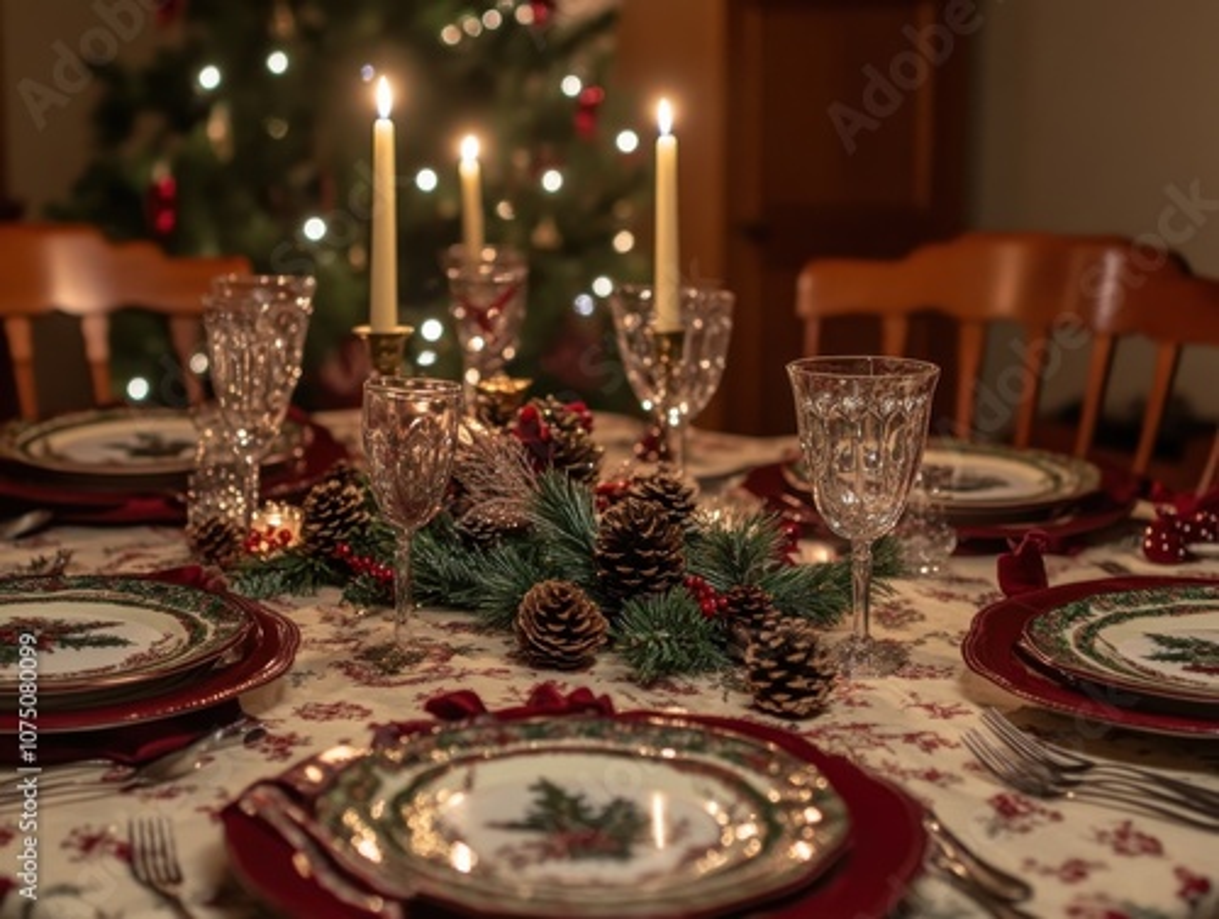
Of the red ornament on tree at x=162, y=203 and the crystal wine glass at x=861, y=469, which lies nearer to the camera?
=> The crystal wine glass
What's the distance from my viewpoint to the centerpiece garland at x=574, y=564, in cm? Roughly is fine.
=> Approximately 189 cm
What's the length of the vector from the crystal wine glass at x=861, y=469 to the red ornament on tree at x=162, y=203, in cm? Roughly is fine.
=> Approximately 221 cm
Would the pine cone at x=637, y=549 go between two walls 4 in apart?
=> Yes
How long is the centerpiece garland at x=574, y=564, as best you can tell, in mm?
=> Approximately 418 mm
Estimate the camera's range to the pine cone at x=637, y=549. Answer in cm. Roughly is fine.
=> Approximately 185 cm
